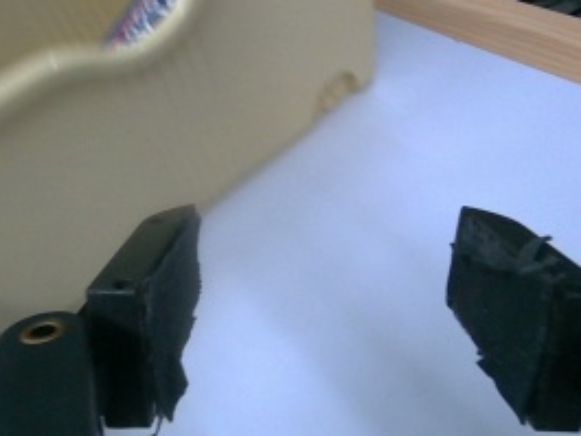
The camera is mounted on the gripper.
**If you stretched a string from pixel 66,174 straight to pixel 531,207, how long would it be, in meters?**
0.264 m

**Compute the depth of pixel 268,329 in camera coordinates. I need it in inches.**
10.9 in

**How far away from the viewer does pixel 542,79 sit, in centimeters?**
34.8 cm

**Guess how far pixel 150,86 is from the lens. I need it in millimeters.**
245 mm

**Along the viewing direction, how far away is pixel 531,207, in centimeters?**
28.9 cm

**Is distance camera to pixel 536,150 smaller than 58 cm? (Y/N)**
Y

